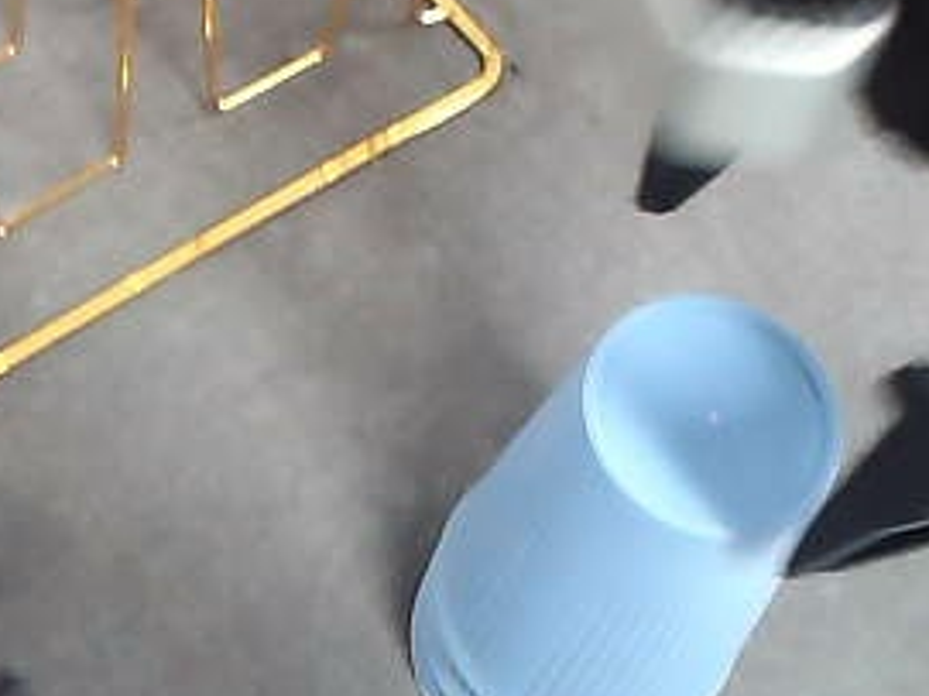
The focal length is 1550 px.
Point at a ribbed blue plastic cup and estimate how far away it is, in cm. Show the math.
Pixel: (605, 570)
Edges: (509, 443), (745, 642)
Size in the image = √((745 - 509)² + (642 - 443)²) = 309 px
True size ≈ 7.0 cm
Depth = focal length × true size / size in the image = 1550 × 7.0 / 309 = 35.1 cm
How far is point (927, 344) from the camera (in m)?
0.532
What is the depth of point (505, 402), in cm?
47.9
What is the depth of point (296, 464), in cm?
45.2
